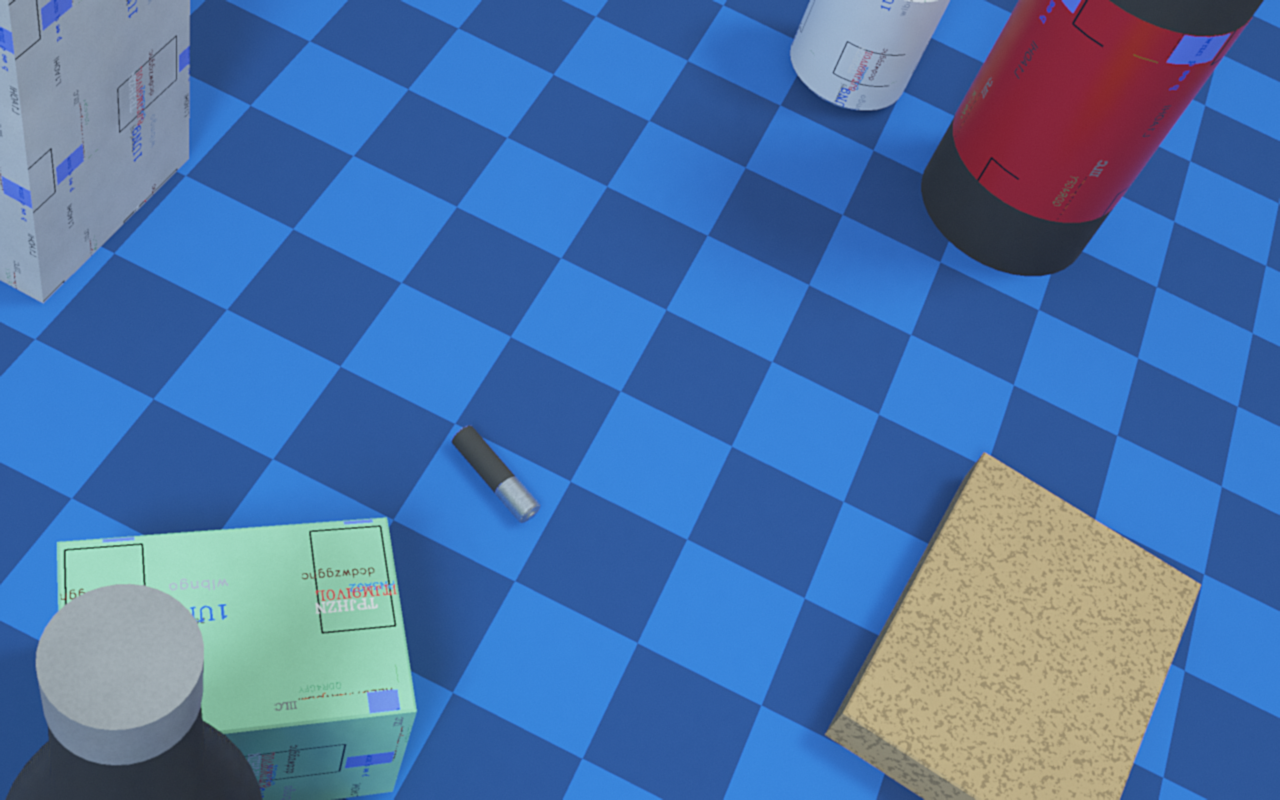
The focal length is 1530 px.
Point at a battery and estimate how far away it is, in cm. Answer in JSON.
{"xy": [496, 474], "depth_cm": 59.4}
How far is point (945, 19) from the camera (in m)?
0.843
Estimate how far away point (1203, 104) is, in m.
0.855
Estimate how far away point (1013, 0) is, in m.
0.868
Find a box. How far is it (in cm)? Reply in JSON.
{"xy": [1017, 652], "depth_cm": 59.0}
